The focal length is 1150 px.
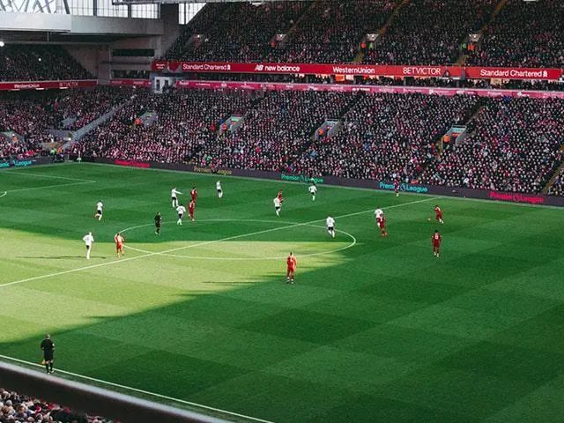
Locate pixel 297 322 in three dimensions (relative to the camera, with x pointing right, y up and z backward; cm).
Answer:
(40, -294, -3026)

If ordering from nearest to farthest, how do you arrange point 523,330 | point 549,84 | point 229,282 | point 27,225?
point 523,330 < point 229,282 < point 27,225 < point 549,84

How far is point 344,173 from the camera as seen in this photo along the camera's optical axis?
66015 millimetres

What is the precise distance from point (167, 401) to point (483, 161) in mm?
42001

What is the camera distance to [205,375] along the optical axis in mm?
25379

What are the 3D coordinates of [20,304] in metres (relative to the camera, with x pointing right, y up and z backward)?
(-7.49, -2.67, -32.74)

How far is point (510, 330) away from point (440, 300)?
12.2ft

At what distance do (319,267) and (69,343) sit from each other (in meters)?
12.3

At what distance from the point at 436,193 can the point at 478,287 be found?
25659mm

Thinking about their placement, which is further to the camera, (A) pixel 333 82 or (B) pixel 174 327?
(A) pixel 333 82

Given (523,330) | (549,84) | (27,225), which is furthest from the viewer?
(549,84)

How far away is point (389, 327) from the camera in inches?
1175

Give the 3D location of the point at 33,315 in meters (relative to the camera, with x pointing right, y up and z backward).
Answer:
(-6.80, -2.86, -31.30)

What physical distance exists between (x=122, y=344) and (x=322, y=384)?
588cm

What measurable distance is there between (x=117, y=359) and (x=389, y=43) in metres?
54.6

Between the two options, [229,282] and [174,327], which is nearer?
[174,327]

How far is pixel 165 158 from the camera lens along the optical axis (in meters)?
74.4

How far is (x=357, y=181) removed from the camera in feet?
211

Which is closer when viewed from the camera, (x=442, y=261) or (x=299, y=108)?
(x=442, y=261)

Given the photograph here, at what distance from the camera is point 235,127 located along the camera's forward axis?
254 feet

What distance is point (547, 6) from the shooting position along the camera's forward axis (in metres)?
76.0

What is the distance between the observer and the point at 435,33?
254ft

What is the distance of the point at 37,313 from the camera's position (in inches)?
1245
